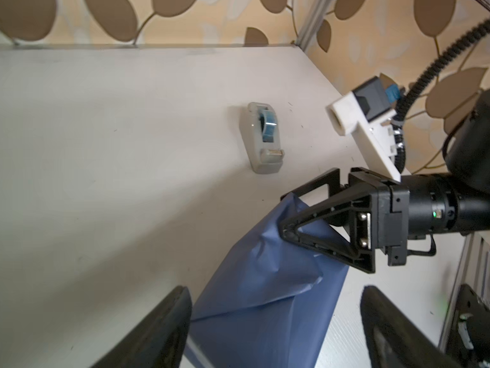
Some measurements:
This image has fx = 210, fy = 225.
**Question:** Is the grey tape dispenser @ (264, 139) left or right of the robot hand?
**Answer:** Left

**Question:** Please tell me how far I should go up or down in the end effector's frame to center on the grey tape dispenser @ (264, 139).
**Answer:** 2.6 cm down

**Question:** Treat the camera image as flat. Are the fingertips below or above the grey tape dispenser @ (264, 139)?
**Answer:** Below

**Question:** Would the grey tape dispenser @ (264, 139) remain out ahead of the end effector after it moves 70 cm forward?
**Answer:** No

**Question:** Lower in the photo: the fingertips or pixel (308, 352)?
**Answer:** Pixel (308, 352)

